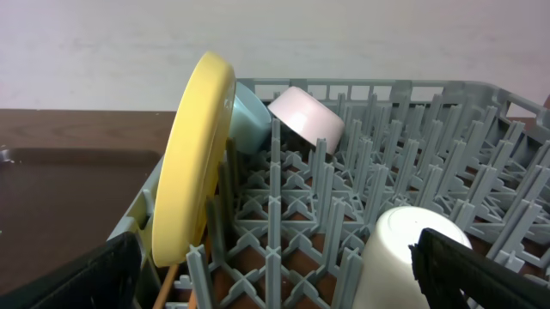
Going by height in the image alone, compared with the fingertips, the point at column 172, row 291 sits lower.
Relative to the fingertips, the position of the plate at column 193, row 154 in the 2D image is higher.
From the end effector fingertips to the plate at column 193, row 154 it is 9 cm.
